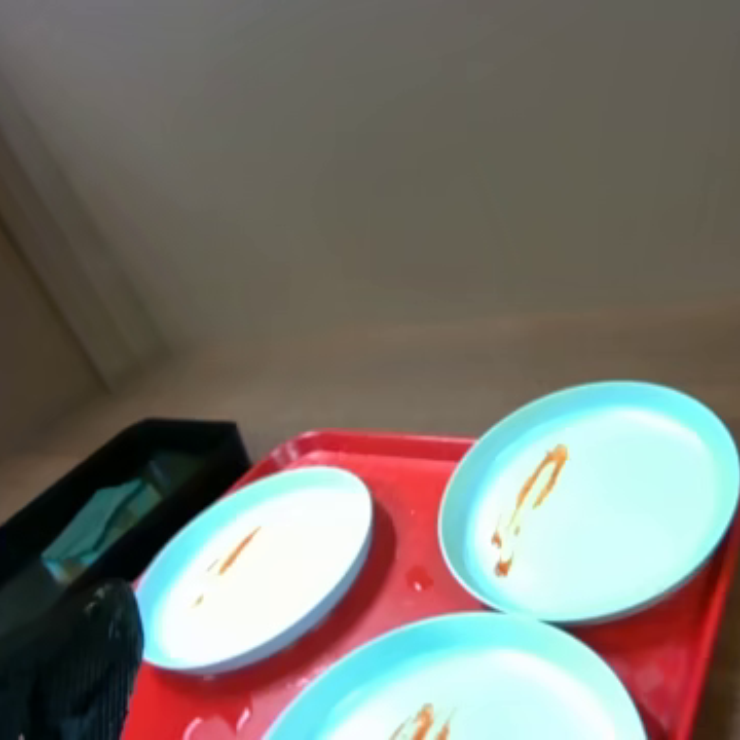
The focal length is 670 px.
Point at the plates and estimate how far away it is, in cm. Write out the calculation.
Pixel: (601, 494)
Endpoints: (452, 573), (730, 434)
Apparent span = √((730 − 452)² + (573 − 434)²) = 311 px
True span ≈ 18.2 cm
Distance from the camera = focal length × true span / apparent span = 670 × 18.2 / 311 = 39.2 cm
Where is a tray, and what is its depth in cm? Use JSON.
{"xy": [693, 638], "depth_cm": 32.1}
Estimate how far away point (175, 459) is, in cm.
68.3
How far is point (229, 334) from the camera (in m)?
0.967
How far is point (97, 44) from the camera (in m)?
0.768
